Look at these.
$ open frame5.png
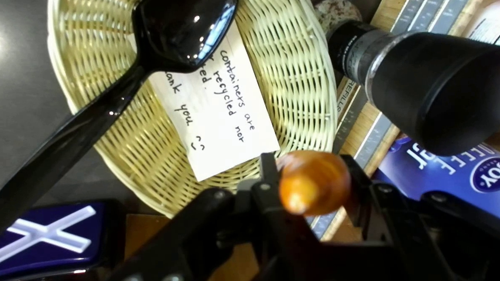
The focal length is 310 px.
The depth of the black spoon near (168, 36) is twenty-one centimetres.
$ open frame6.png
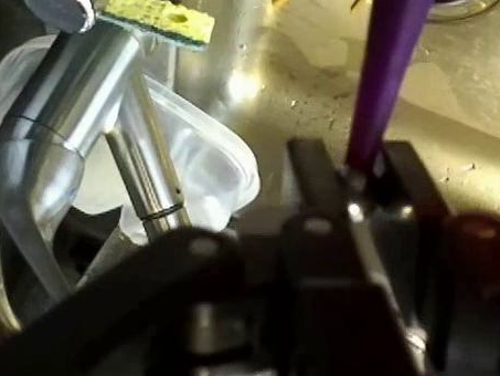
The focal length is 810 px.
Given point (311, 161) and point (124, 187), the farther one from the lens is point (124, 187).
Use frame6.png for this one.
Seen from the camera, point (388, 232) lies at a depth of sixteen centimetres.
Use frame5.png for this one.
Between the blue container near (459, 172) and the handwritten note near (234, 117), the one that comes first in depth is the blue container.
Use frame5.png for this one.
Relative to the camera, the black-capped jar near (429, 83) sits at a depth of fourteen centimetres.
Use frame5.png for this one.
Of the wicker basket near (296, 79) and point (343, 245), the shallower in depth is point (343, 245).
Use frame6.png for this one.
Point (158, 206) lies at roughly fifty-two centimetres from the camera.
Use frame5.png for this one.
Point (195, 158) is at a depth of twenty-eight centimetres.
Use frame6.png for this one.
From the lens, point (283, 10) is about sixty-six centimetres away.
